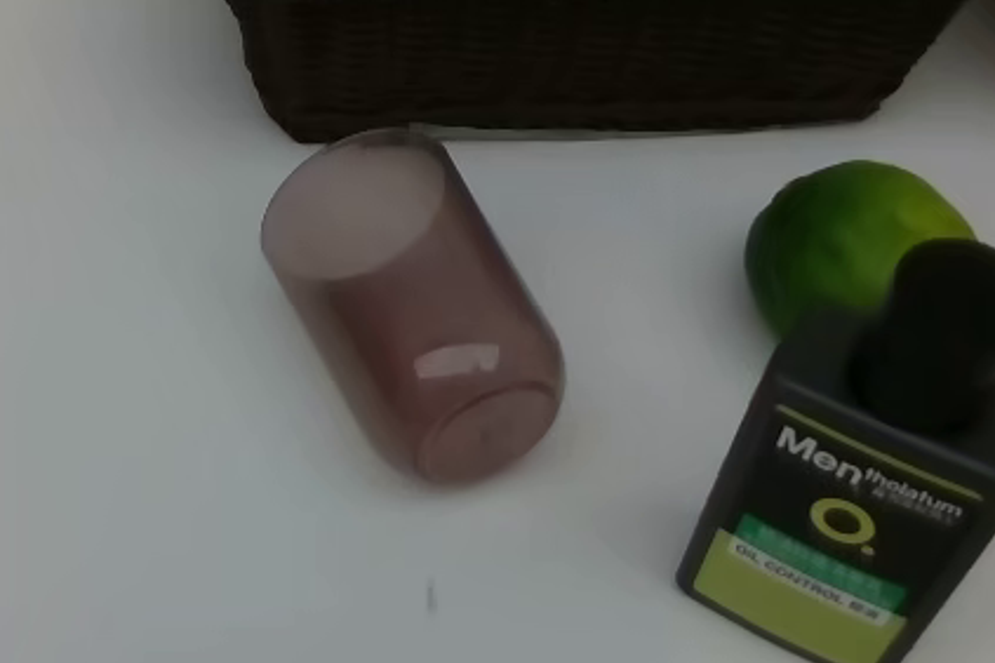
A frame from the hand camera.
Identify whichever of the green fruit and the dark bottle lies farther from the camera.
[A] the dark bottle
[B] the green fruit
[B] the green fruit
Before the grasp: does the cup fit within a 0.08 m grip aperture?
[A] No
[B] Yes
[B] Yes
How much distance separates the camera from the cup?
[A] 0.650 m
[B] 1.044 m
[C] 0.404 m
[C] 0.404 m
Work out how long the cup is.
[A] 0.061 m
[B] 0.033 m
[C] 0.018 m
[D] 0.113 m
[D] 0.113 m
